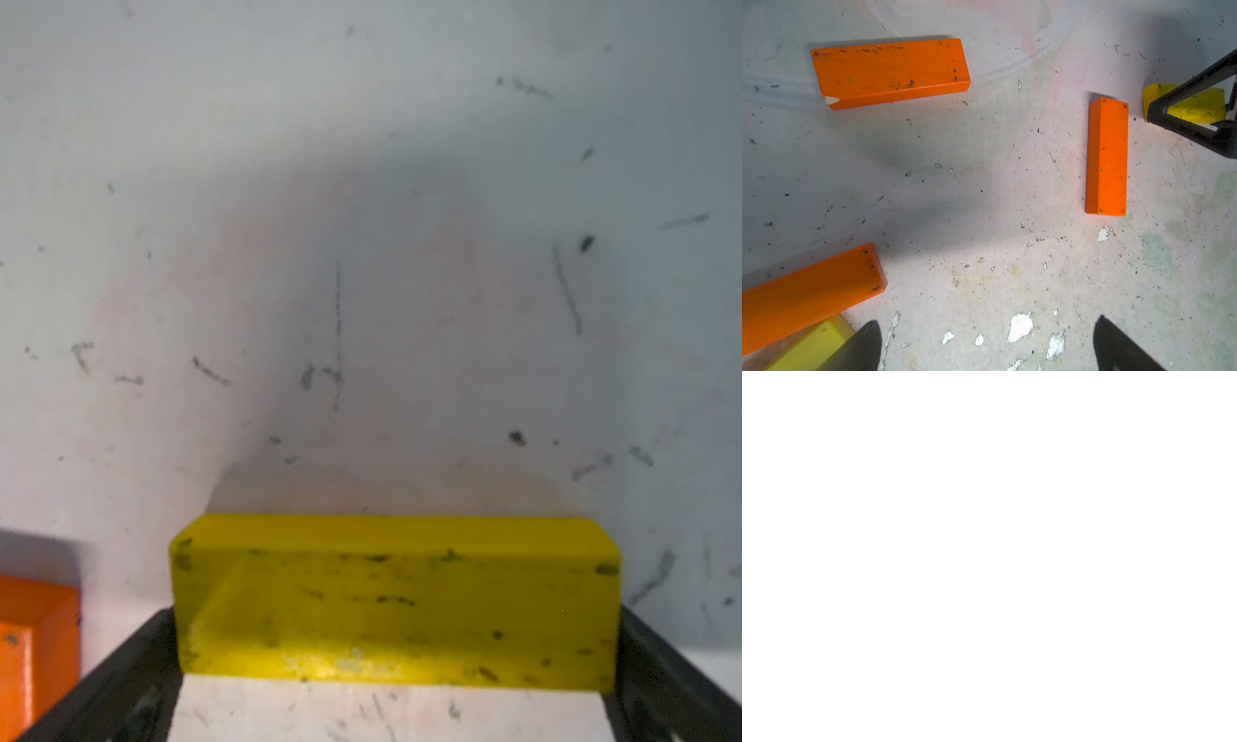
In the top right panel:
**Question:** I'd like to know which is nearer the camera: the spot at [1228, 11] or the spot at [807, 2].
**Answer:** The spot at [807, 2].

**Question:** Check the photo: how much farther is the spot at [1122, 77] than the spot at [977, 230]?
**Answer:** Approximately 0.048 m.

**Question:** What is the Euclidean distance between the spot at [807, 2] and the spot at [1213, 23]?
**Answer:** Approximately 0.370 m.

